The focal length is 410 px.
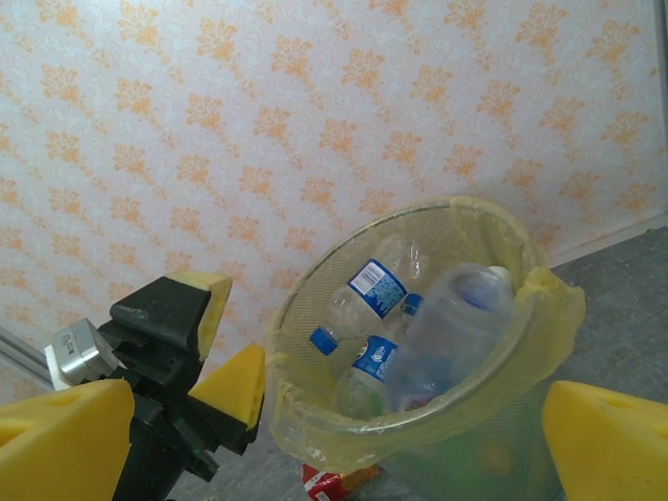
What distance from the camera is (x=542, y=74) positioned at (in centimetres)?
53.0

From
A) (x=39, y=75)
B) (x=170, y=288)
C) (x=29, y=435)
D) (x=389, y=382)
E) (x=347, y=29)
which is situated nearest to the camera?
(x=29, y=435)

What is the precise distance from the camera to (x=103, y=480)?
82 millimetres

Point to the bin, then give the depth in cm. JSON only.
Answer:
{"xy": [314, 419], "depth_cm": 31.6}

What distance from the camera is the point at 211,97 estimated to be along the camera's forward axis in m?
0.551

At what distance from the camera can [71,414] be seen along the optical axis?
7.3 centimetres

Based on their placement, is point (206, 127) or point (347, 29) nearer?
point (347, 29)

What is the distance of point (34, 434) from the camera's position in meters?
0.066

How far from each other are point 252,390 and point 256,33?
426 mm

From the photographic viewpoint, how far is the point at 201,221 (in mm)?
668

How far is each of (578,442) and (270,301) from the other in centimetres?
70.9

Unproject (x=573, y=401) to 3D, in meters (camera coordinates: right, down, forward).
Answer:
(0.049, 0.032, 0.083)

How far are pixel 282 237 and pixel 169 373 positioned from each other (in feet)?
1.581

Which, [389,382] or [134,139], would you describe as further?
[134,139]

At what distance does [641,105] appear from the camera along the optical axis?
0.551 m

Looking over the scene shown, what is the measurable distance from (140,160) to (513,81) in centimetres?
53.8

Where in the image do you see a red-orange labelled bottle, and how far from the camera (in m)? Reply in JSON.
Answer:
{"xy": [339, 483], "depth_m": 0.524}

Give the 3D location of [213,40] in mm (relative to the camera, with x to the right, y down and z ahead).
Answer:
(-157, -260, 510)

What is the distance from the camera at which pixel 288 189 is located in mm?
632

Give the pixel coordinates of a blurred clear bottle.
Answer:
(459, 314)
